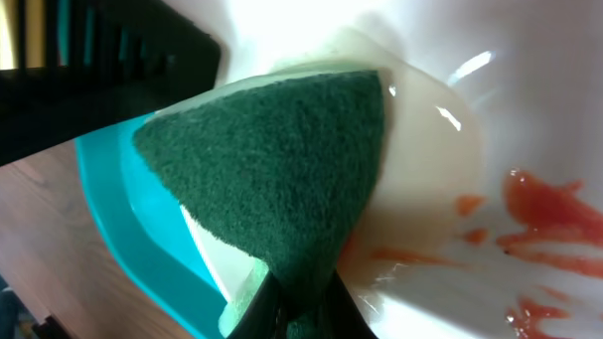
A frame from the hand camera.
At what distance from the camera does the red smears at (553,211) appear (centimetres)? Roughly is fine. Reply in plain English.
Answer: Roughly 7 cm.
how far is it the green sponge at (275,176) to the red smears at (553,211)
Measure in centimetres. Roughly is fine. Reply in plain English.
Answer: Around 6 cm.
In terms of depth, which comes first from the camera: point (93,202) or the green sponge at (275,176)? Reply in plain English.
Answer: Looks like the green sponge at (275,176).
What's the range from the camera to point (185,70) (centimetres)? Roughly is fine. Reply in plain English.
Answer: Looks like 9 cm.
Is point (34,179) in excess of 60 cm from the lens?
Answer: no
